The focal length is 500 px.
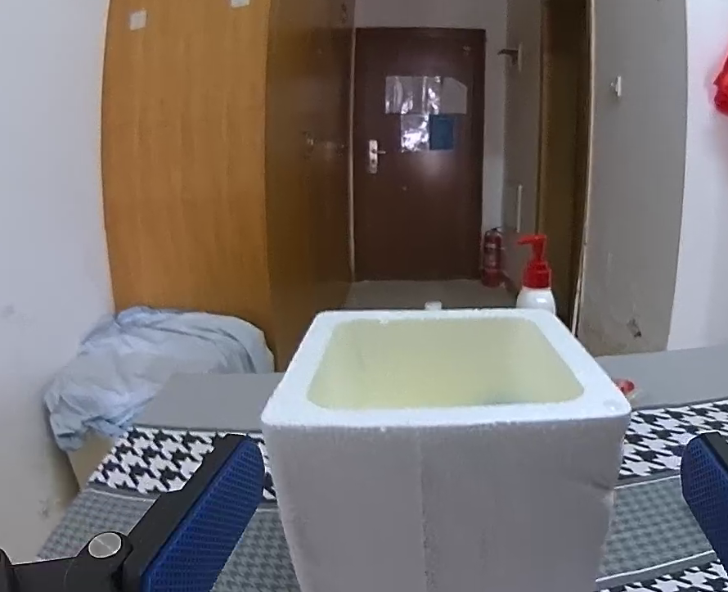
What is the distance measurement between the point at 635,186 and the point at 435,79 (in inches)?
97.94

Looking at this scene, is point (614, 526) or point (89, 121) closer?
point (614, 526)

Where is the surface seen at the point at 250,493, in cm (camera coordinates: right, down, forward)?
(-2.7, 4.4, 10.7)

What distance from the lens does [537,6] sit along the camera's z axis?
8.680 ft

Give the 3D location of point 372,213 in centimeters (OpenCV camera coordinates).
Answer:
(6.0, -65.5, 399.3)

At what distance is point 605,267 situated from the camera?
6.266 feet

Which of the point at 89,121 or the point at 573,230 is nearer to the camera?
the point at 89,121

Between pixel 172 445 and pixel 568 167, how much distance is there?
8.938 ft

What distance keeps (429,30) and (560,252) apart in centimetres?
211.9

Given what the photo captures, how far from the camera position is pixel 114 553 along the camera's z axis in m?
0.072

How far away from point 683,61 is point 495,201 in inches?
106.95

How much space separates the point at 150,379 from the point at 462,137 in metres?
3.239

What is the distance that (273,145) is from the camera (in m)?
1.536

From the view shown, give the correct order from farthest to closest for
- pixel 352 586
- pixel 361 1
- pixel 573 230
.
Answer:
pixel 361 1 > pixel 573 230 > pixel 352 586

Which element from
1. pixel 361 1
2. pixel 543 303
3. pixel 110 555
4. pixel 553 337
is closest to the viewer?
pixel 110 555

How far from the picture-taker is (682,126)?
1.242 meters

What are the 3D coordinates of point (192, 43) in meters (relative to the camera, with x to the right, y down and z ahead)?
(-0.566, -0.757, 1.360)

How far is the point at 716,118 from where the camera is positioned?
1193 millimetres

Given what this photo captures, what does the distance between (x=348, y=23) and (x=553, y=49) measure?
4.917 ft

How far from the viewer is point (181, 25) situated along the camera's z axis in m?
1.345

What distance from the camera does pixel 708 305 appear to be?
1.354 metres

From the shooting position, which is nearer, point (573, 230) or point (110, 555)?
point (110, 555)

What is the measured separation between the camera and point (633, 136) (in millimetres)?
1584
